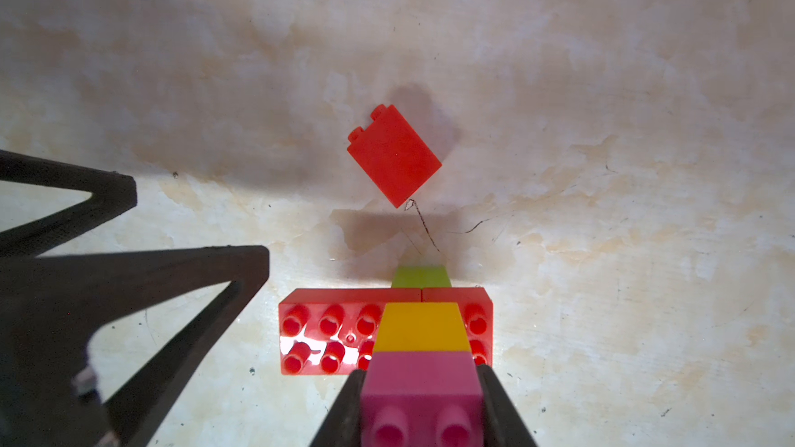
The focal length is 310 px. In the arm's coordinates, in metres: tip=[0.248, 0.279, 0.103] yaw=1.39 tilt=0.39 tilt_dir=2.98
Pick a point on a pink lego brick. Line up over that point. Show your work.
Pink lego brick: at (422, 416)
Spot straight below the gripper: (424, 386)
Offset right in the picture ≈ -0.001 m
Offset up in the picture ≈ 0.003 m
Picture right, in the arm's axes = (cos(yaw), sin(yaw)) = (cos(1.39), sin(1.39)) = (0.180, 0.984)
Picture up, in the arm's axes = (-sin(yaw), cos(yaw)) = (-0.984, 0.180)
Move = offset right × picture right + offset up × picture up = -0.001 × (0.180, 0.984) + 0.003 × (-0.984, 0.180) = (-0.003, 0.000) m
New position = tip + move = (0.248, 0.279) + (-0.003, 0.000) = (0.245, 0.279) m
Distance to move = √((-0.003)² + 0.000²) = 0.003 m
Lined up already (within 0.02 m)? 0.003 < 0.02, so yes
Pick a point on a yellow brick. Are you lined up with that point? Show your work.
Yellow brick: at (422, 327)
Spot straight below the gripper: (424, 386)
Offset right in the picture ≈ -0.001 m
Offset up in the picture ≈ 0.011 m
Picture right, in the arm's axes = (cos(yaw), sin(yaw)) = (cos(1.39), sin(1.39)) = (0.180, 0.984)
Picture up, in the arm's axes = (-sin(yaw), cos(yaw)) = (-0.984, 0.180)
Move = offset right × picture right + offset up × picture up = -0.001 × (0.180, 0.984) + 0.011 × (-0.984, 0.180) = (-0.011, 0.001) m
New position = tip + move = (0.248, 0.279) + (-0.011, 0.001) = (0.237, 0.280) m
Distance to move = √((-0.011)² + 0.001²) = 0.011 m
Lined up (within 0.02 m)? 0.011 < 0.02, so yes
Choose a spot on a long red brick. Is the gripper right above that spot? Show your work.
Long red brick: at (327, 333)
Spot straight below the gripper: (424, 386)
Offset right in the picture ≈ -0.042 m
Offset up in the picture ≈ -0.002 m
Picture right, in the arm's axes = (cos(yaw), sin(yaw)) = (cos(1.39), sin(1.39)) = (0.180, 0.984)
Picture up, in the arm's axes = (-sin(yaw), cos(yaw)) = (-0.984, 0.180)
Move = offset right × picture right + offset up × picture up = -0.042 × (0.180, 0.984) + (-0.002) × (-0.984, 0.180) = (-0.006, -0.042) m
New position = tip + move = (0.248, 0.279) + (-0.006, -0.042) = (0.242, 0.237) m
Distance to move = √((-0.006)² + (-0.042)²) = 0.042 m
Lined up (within 0.02 m)? 0.042 ≥ 0.02, so no
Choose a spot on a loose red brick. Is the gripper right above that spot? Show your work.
Loose red brick: at (394, 162)
Spot straight below the gripper: (424, 386)
Offset right in the picture ≈ -0.017 m
Offset up in the picture ≈ 0.069 m
Picture right, in the arm's axes = (cos(yaw), sin(yaw)) = (cos(1.39), sin(1.39)) = (0.180, 0.984)
Picture up, in the arm's axes = (-sin(yaw), cos(yaw)) = (-0.984, 0.180)
Move = offset right × picture right + offset up × picture up = -0.017 × (0.180, 0.984) + 0.069 × (-0.984, 0.180) = (-0.071, -0.004) m
New position = tip + move = (0.248, 0.279) + (-0.071, -0.004) = (0.177, 0.275) m
Distance to move = √((-0.071)² + (-0.004)²) = 0.071 m
Lined up (within 0.02 m)? 0.071 ≥ 0.02, so no
